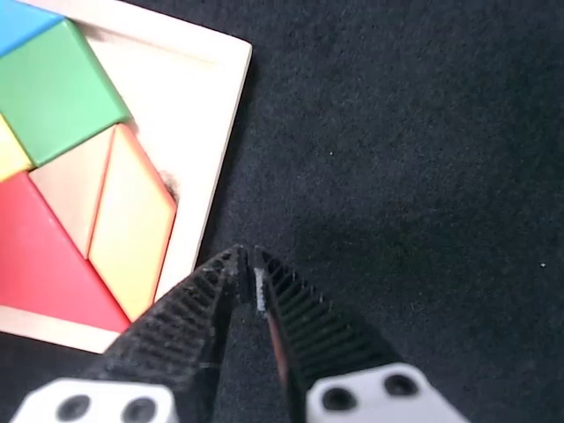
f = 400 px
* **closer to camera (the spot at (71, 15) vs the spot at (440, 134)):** The spot at (71, 15)
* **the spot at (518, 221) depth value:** 160 mm
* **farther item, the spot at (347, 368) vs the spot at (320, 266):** The spot at (320, 266)
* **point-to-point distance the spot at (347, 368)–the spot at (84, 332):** 112 mm
